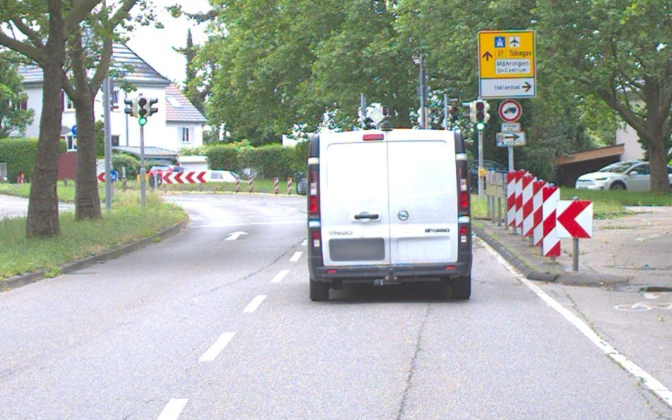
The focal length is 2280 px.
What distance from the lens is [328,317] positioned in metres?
23.1

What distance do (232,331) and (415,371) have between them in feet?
15.6

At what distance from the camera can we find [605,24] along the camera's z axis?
76.3 metres

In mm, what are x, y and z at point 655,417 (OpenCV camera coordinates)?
(1967, 1273, 14031)

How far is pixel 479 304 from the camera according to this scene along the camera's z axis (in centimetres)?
2484

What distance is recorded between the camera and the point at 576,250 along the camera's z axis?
107 feet

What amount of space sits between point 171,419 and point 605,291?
1386 centimetres

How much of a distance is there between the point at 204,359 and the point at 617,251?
19786mm

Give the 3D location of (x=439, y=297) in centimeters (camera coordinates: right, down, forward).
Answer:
(118, 99, 2607)

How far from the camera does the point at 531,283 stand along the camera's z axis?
28538 mm

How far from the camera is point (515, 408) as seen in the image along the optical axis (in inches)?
577

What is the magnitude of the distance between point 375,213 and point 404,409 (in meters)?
10.4

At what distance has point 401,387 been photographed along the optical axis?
15.9 meters

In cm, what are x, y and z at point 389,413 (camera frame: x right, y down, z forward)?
(33, 127, 1428)

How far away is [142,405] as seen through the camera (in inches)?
588

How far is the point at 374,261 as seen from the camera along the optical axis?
24788 millimetres
